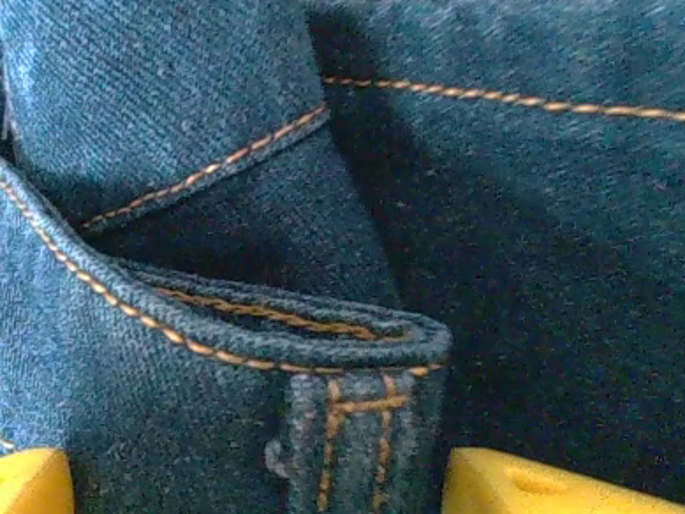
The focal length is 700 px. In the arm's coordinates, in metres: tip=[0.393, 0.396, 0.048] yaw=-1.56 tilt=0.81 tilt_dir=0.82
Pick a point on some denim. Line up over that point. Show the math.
Denim: at (131, 189)
Where the gripper would land: (258, 483)
Offset right in the image ≈ -0.026 m
Offset up in the image ≈ 0.041 m
Image right, in the arm's axes = (cos(yaw), sin(yaw)) = (cos(-1.56), sin(-1.56)) = (0.011, -1.000)
Image up, in the arm's axes = (-sin(yaw), cos(yaw)) = (1.000, 0.011)
Move = offset right × image right + offset up × image up = -0.026 × (0.011, -1.000) + 0.041 × (1.000, 0.011) = (0.041, 0.026) m
Target = tip + move = (0.393, 0.396) + (0.041, 0.026) = (0.434, 0.422) m
Length of the move = √(0.041² + 0.026²) = 0.049 m
Already lined up (within 0.02 m)? 0.049 ≥ 0.02, so no
